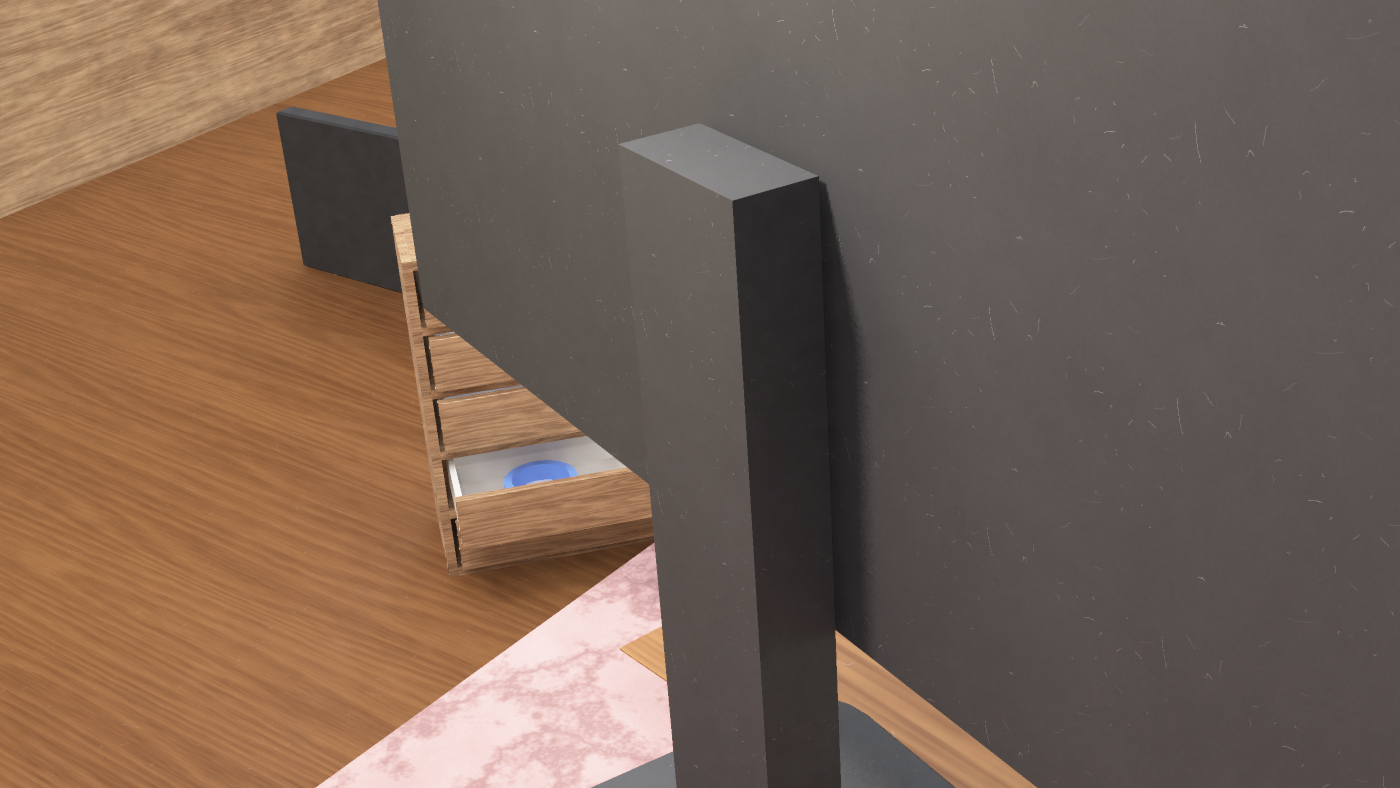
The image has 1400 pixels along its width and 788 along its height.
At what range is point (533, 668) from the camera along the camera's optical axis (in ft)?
2.400

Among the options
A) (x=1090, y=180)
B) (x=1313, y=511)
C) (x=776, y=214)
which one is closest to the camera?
(x=1313, y=511)

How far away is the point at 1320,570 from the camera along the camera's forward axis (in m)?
0.322

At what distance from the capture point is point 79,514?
255.5 cm

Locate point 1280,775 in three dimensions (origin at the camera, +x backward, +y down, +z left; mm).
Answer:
(-348, 76, -115)

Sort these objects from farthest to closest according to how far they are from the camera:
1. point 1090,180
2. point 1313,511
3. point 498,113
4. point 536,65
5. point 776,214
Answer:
point 498,113 > point 536,65 > point 776,214 > point 1090,180 > point 1313,511

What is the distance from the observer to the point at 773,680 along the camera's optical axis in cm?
48.0

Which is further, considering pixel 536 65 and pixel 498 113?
pixel 498 113

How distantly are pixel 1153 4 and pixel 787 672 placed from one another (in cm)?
22.8

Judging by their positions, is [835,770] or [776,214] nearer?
[776,214]

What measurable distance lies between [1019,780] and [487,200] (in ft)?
0.942

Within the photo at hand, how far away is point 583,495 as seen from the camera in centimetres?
220.5

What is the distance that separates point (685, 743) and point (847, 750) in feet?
0.440

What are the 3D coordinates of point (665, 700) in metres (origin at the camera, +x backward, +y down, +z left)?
(-0.706, 0.123, 0.014)

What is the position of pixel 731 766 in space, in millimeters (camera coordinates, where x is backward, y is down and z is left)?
(-511, 109, -9)

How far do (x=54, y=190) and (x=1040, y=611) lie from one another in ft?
12.352

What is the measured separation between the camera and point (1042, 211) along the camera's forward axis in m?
0.360

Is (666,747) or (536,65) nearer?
(536,65)

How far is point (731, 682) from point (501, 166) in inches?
8.02

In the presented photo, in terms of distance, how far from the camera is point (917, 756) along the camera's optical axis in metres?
0.650

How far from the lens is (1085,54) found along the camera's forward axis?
0.336m

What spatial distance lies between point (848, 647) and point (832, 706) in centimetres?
23.5

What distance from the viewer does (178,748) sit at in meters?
2.044
